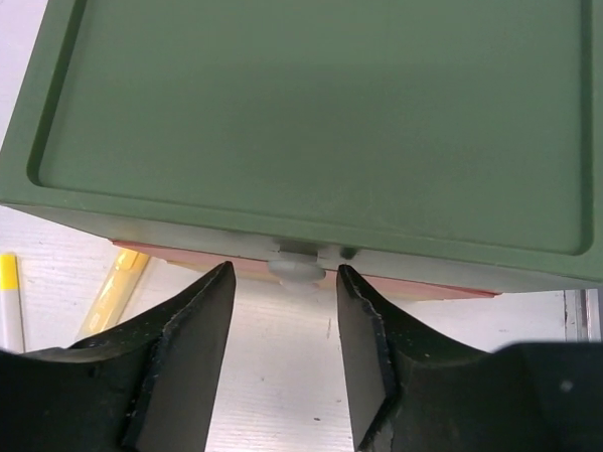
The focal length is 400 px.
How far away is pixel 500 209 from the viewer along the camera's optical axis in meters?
0.111

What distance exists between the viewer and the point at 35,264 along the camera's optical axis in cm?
33.5

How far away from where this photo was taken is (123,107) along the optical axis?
121 millimetres

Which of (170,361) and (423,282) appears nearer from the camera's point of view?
(170,361)

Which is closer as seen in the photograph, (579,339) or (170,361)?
(170,361)

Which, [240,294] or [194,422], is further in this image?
[240,294]

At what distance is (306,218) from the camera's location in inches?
4.37

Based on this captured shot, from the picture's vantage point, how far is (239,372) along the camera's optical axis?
0.312m

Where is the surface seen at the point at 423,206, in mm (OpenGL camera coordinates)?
(35, 5, -112)

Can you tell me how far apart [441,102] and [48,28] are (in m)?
0.125

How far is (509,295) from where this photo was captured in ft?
1.049

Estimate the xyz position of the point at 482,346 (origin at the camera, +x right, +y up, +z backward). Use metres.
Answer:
(0.145, -0.096, -0.312)

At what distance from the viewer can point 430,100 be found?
119mm

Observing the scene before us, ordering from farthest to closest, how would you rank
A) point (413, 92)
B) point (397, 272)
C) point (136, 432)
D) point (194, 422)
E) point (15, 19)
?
point (15, 19)
point (397, 272)
point (413, 92)
point (194, 422)
point (136, 432)

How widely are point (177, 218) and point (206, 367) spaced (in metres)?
0.043

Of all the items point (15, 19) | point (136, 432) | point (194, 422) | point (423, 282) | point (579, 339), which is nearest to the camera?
point (136, 432)

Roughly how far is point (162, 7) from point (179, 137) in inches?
1.83

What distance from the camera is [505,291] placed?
0.160 m

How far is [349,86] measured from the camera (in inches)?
4.75

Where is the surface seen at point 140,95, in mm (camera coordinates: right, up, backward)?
(-50, 40, -121)

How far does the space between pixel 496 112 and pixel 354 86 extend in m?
0.043

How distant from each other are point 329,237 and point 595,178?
3.02 inches
